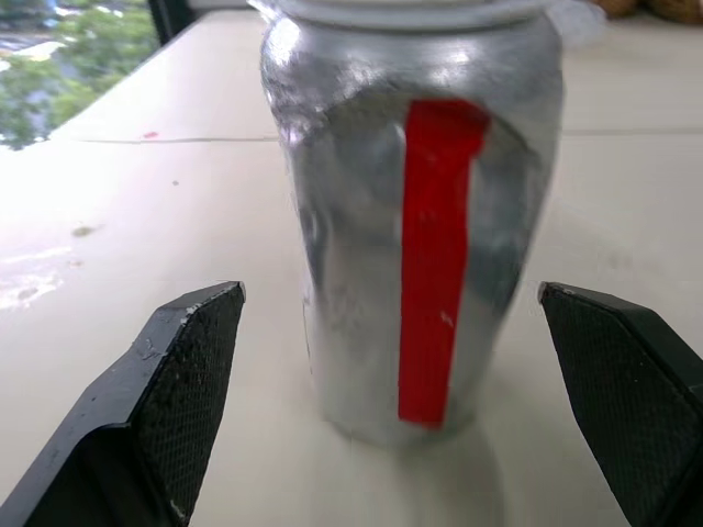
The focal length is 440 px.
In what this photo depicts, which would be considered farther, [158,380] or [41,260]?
[41,260]

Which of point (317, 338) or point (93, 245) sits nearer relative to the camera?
point (317, 338)

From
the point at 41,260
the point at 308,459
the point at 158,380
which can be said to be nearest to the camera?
the point at 158,380

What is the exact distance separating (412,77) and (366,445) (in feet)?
0.322

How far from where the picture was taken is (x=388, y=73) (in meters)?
0.063

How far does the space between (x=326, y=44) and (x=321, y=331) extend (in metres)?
0.061

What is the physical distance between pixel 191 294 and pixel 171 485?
0.119 feet

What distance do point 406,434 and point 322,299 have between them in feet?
0.150

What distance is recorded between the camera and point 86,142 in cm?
30.1

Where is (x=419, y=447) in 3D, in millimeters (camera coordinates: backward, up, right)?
(-120, -51, 19)

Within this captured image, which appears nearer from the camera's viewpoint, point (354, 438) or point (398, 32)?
point (398, 32)

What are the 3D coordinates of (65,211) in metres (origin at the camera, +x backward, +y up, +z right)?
(-0.232, 0.029, -0.153)

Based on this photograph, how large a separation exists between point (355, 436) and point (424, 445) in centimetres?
1.9

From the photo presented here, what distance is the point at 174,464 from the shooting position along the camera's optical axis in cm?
6.4

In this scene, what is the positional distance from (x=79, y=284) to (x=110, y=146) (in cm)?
14.6

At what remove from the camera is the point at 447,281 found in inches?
2.90

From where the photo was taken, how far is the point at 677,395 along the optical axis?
6.1 centimetres

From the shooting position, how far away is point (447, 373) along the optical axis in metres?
0.097

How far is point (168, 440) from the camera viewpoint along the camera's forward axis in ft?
0.205

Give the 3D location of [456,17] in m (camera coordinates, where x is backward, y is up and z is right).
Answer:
(-0.062, 0.036, 0.015)

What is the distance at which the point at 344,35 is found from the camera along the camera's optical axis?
65 millimetres

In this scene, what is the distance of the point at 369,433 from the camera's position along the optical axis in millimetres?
118

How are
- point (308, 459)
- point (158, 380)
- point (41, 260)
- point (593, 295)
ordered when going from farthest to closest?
point (41, 260)
point (308, 459)
point (593, 295)
point (158, 380)
